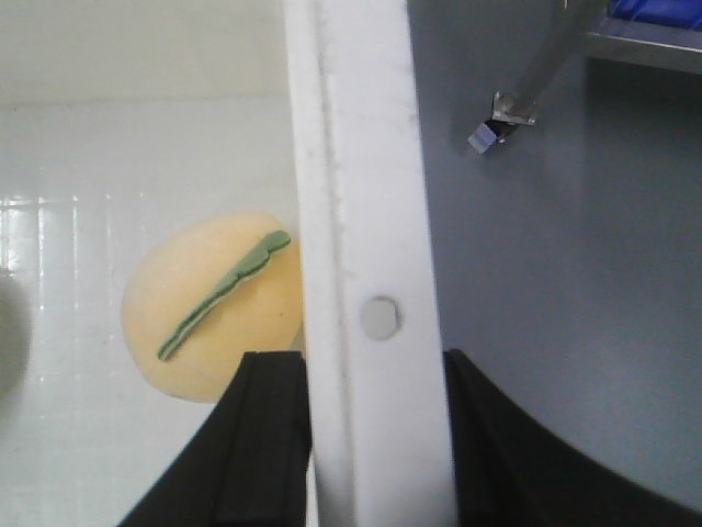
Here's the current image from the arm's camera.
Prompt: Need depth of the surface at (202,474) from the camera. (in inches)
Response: 3.0 in

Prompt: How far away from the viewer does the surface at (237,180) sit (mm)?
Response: 312 mm

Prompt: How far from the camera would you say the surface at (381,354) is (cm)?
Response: 9.3 cm

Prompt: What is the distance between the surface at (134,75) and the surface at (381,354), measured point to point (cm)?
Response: 24.4 cm

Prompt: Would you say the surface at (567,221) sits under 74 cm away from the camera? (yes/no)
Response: no

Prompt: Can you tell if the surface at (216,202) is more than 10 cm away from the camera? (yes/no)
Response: yes

